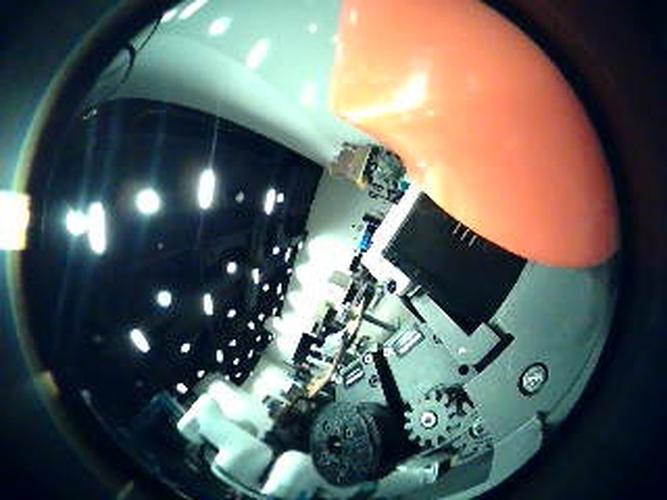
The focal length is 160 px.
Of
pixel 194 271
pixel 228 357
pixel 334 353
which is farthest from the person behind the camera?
pixel 228 357

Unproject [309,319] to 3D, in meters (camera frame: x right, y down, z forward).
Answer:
(-0.925, 3.114, 6.381)

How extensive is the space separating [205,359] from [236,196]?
503.0 cm

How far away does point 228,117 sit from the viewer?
77.76 inches

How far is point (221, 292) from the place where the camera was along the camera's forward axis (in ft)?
12.418

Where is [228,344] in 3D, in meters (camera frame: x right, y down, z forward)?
(-3.642, 3.462, 4.388)

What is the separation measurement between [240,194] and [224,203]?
0.418m

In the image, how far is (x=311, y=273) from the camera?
6470 mm

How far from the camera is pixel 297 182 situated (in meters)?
5.083

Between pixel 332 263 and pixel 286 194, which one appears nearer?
pixel 286 194

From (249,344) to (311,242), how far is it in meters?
5.172

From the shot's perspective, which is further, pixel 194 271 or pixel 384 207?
pixel 384 207

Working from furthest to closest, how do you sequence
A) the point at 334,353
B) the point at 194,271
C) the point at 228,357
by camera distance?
the point at 228,357
the point at 194,271
the point at 334,353

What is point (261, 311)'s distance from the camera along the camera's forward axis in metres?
5.921

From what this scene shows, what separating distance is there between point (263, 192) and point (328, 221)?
2.789 m

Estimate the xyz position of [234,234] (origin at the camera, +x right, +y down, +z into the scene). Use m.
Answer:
(-2.424, -0.323, 3.585)

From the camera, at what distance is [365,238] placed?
4703 mm

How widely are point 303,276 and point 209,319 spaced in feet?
13.013

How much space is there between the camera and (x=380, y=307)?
11.948 ft

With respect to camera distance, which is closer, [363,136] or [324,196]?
[363,136]

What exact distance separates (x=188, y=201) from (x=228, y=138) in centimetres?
144.5

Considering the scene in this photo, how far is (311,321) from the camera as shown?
6309mm

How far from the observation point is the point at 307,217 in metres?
6.561
